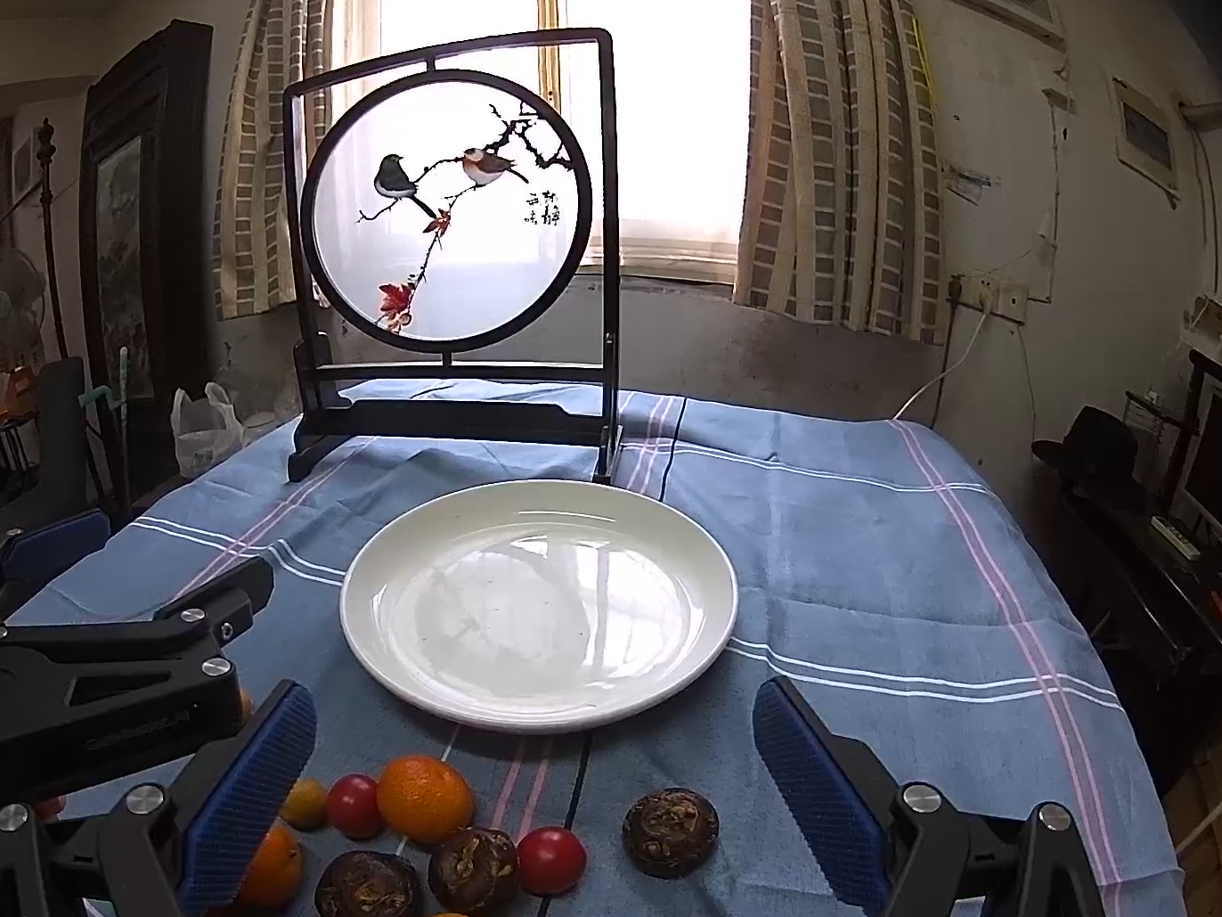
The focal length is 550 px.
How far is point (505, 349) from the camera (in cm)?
125.4
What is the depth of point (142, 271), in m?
1.179
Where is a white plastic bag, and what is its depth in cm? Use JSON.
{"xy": [208, 431], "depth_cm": 117.6}
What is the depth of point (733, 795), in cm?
23.5
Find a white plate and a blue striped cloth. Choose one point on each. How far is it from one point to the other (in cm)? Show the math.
White plate: pixel (534, 608), depth ≈ 36.5 cm
Blue striped cloth: pixel (896, 592), depth ≈ 36.1 cm
Gap in the image plane ≈ 28.2 cm
Depth gap = 36.5 − 36.1 = 0.4 cm
Straight-line distance = √(gap in the image plane² + depth gap²) = √(28.2² + 0.4²) = 28.2 cm
